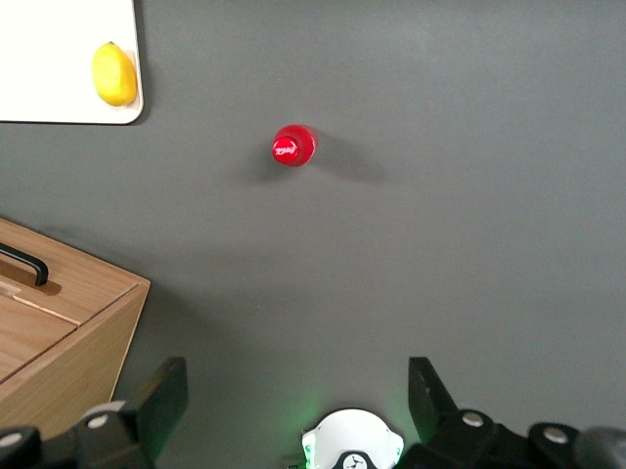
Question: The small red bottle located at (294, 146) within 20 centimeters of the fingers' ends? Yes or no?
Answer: no

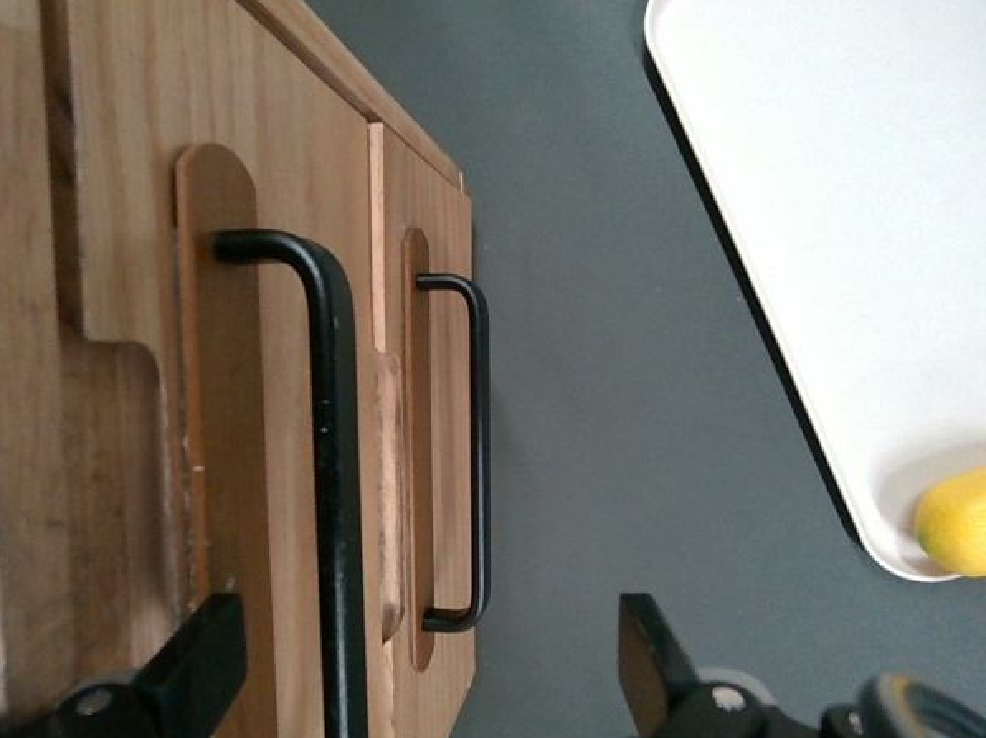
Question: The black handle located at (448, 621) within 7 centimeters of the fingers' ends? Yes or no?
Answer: no

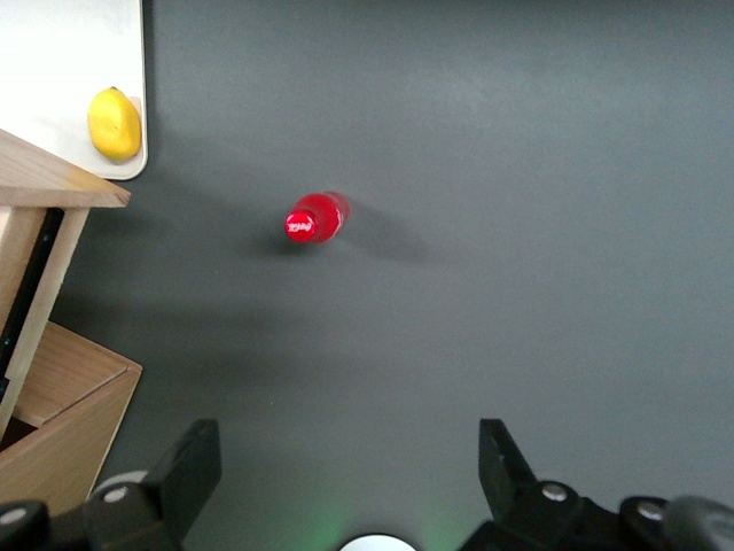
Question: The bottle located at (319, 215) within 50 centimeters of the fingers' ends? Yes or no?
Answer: yes

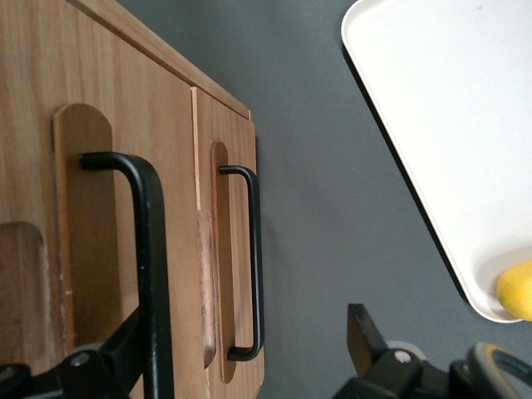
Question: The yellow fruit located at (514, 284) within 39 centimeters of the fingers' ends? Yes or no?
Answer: yes

